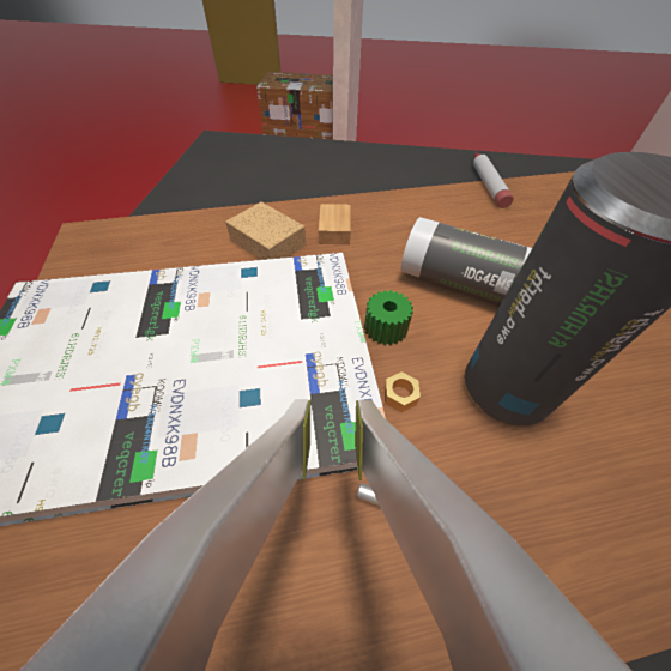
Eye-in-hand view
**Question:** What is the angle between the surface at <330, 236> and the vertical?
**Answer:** 3 degrees

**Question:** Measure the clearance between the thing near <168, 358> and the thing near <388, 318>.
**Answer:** 0.5 centimeters

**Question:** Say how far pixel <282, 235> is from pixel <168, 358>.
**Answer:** 12.9 centimeters

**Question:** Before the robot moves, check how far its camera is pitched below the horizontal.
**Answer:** 52 degrees

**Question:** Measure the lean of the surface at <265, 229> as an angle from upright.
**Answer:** 90 degrees

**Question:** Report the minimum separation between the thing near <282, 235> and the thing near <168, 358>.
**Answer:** 0.6 centimeters

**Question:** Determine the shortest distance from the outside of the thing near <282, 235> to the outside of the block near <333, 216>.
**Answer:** 1.1 centimeters

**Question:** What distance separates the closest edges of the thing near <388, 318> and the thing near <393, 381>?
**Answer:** 2.7 centimeters

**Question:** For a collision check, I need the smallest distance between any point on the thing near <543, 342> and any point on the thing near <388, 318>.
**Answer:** 4.4 centimeters

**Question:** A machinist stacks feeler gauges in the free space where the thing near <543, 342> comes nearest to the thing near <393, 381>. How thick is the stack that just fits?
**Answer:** 3.0 centimeters

